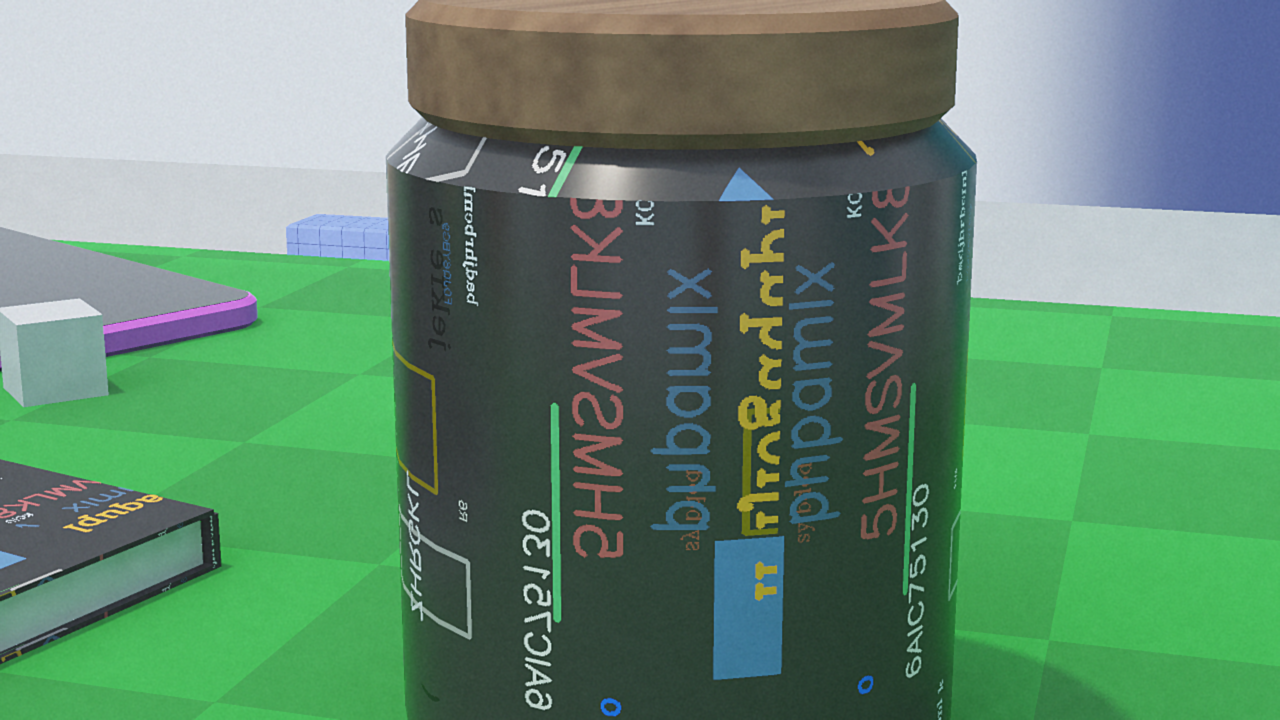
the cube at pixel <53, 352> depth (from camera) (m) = 0.419
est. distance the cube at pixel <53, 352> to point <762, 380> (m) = 0.259
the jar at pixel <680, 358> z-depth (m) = 0.206
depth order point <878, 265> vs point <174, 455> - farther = point <174, 455>
